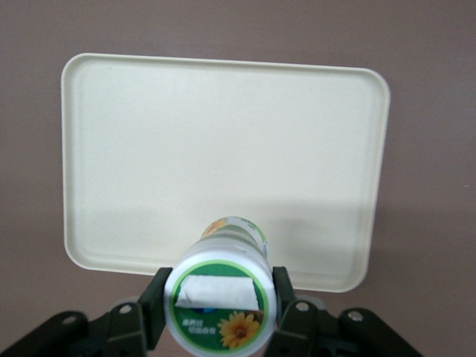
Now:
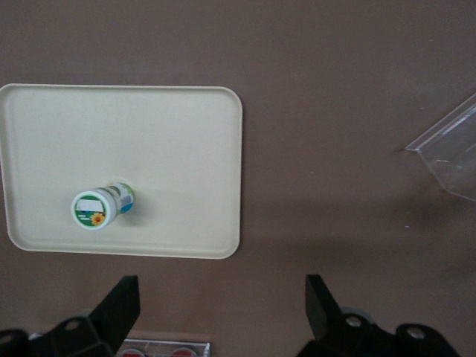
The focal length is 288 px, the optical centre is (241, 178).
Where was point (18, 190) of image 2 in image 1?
[81, 191]
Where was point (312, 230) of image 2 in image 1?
[460, 261]
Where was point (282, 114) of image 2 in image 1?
[438, 107]
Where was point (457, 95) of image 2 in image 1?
out of view
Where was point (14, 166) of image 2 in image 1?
[78, 161]
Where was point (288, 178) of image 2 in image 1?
[436, 193]
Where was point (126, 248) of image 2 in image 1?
hidden
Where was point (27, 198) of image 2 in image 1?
[90, 202]
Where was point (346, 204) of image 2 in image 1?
out of view
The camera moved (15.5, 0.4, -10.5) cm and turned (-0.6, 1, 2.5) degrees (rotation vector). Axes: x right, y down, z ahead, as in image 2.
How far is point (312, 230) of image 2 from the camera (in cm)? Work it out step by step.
Match in image 1: (460, 261)
Lens distortion: small
Without the rotation = (460, 261) rotated by (0.6, -1, -2.5) degrees = (455, 247)
Parallax in x = 455 − 312 = 143 px
Pixels from centre = 455 − 241 = 214 px
Depth = (focal length × move right − pixels from centre × move ahead) / parallax = (288 × 15.5 − 214 × (-10.5)) / 143 = (4464 − (-2247)) / 143 = 6711 / 143 = 46.9 cm
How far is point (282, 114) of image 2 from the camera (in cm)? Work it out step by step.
Match in image 1: (438, 107)
Lens distortion: small
Without the rotation = (438, 107) rotated by (0.6, -1, -2.5) degrees = (428, 96)
Parallax in x = 428 − 282 = 146 px
Pixels from centre = 428 − 241 = 187 px
Depth = (focal length × move right − pixels from centre × move ahead) / parallax = (288 × 15.5 − 187 × (-10.5)) / 146 = (4464 − (-1963.5)) / 146 = 6427.5 / 146 = 44.0 cm
